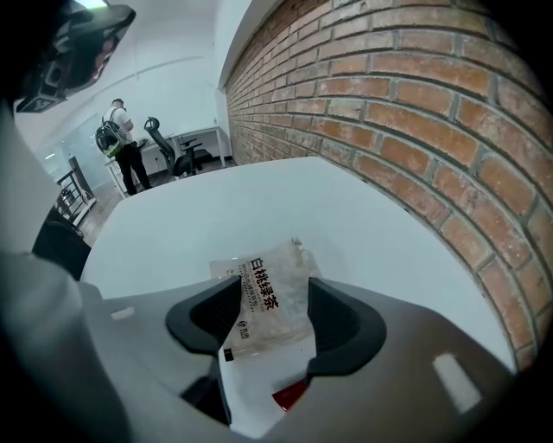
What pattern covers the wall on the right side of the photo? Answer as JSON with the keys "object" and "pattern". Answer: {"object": "wall", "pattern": "brick"}
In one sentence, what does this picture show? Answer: A gripper with black fingertips is positioned at a small packet with Chinese writing on a white table, with a brick wall on the right and a person standing in the background.
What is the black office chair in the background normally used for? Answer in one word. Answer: Sitting
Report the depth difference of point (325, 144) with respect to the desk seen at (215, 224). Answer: by 17.9 centimeters
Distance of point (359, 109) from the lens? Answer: The camera is 20.9 centimeters from point (359, 109).
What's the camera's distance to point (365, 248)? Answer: I'd say 13.8 centimeters.
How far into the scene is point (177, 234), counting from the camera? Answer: Approximately 15.2 centimeters.
